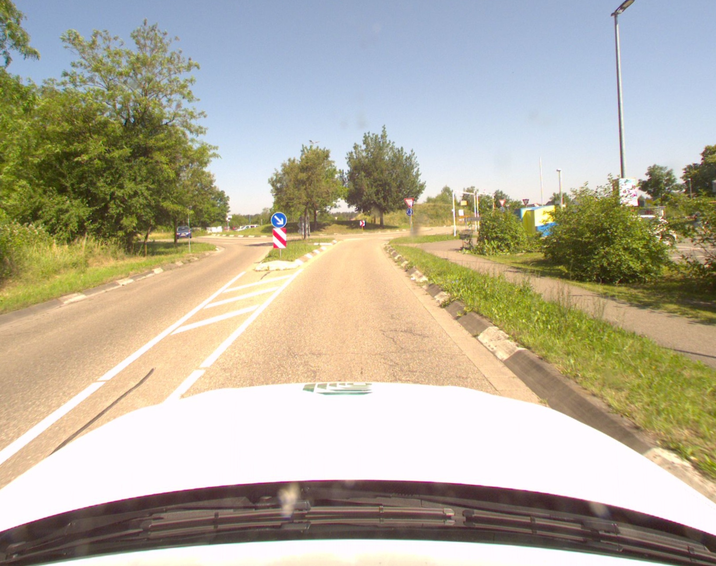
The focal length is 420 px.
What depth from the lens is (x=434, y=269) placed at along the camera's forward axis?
12.1 meters

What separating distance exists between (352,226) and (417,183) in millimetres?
8738

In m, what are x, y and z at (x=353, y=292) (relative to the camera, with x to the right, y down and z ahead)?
(-0.13, 0.18, 9.26)

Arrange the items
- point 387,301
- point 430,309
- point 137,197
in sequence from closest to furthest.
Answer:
point 430,309 < point 387,301 < point 137,197

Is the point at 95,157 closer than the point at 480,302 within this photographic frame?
No

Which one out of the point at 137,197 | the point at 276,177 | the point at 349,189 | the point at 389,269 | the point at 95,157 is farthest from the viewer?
the point at 349,189

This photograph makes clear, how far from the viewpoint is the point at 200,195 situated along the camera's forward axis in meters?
30.9

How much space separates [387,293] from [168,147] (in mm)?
19481

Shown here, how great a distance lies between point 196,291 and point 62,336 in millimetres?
3971

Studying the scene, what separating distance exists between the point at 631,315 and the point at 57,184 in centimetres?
2310

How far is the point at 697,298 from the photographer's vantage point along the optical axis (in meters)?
9.33

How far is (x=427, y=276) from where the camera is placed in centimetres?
1110

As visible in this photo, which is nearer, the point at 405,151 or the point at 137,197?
the point at 137,197

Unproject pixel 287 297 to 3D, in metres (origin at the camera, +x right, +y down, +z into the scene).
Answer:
(-1.48, 0.28, 8.73)

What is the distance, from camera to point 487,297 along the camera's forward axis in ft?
24.1

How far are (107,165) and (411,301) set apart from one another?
60.0ft

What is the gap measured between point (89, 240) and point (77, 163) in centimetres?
479

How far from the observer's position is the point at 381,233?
4402cm

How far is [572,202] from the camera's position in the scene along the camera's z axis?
44.4ft

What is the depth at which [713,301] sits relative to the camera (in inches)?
358

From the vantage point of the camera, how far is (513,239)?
2224 cm

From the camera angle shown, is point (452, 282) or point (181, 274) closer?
point (452, 282)

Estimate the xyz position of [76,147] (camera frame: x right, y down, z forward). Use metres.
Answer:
(-12.82, -5.99, 17.89)
